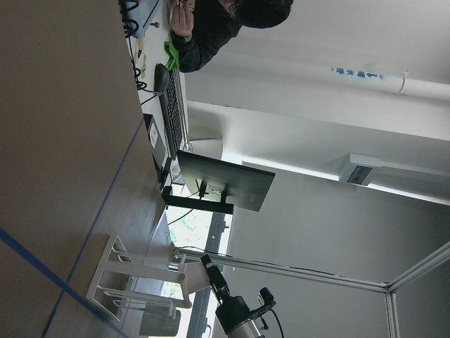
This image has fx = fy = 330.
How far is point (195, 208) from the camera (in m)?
1.23
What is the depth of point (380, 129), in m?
2.30
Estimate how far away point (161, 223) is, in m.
1.10
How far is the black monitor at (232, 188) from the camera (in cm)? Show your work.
Actual size ≈ 30.7 cm
Endpoints: (184, 179), (265, 194)
Size in pixels = √((265 − 184)² + (194 − 179)²) = 82 px
Distance from the camera = focal length × actual size / size in pixels = 330 × 30.7 / 82 = 123.5 cm
